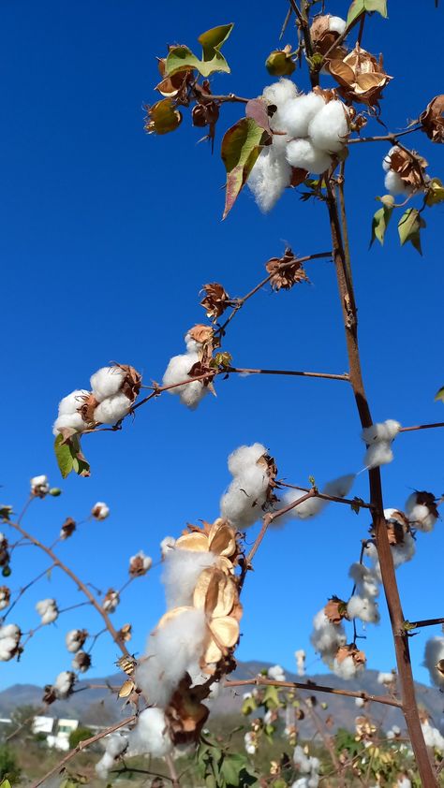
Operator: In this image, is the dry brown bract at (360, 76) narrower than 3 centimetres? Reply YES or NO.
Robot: NO
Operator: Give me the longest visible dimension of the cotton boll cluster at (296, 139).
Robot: Approximately 14.3 centimetres.
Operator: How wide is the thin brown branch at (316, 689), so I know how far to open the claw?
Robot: About 0.5 centimetres across.
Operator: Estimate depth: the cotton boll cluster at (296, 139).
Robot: That's 69.0 centimetres.
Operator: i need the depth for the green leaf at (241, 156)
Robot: Maybe 62.8 centimetres.
